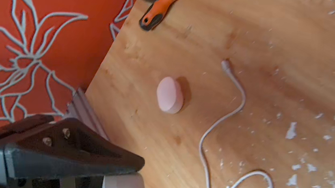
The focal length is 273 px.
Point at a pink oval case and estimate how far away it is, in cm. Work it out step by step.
Position in the image: (170, 94)
Edges: (166, 76), (173, 114)
Size in the image = sqrt((173 - 166)^2 + (114 - 76)^2) = 39 px
Physical size ≈ 6.2 cm
Depth = focal length * physical size / size in the image = 273 * 6.2 / 39 = 43.4 cm
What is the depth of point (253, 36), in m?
0.394
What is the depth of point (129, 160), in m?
0.172
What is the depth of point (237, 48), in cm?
40.9
